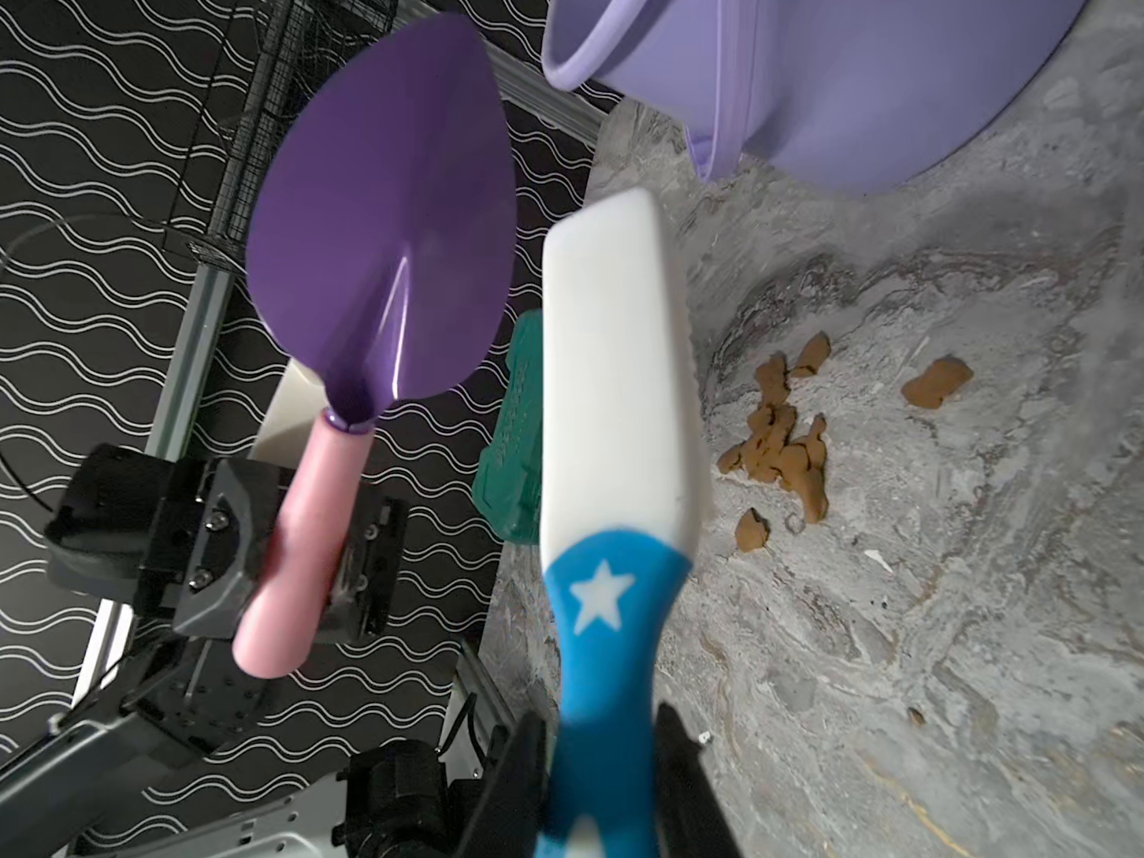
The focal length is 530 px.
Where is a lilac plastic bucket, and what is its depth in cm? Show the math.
Location: (846, 79)
Edges: (554, 85), (1024, 85)
Apparent size = 1024 - 554 = 470 px
Actual size: about 20.4 cm
Distance from the camera = focal length * actual size / apparent size = 530 * 20.4 / 470 = 23.0 cm
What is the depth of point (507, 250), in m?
0.16
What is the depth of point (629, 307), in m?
0.12
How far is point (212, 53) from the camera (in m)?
0.58
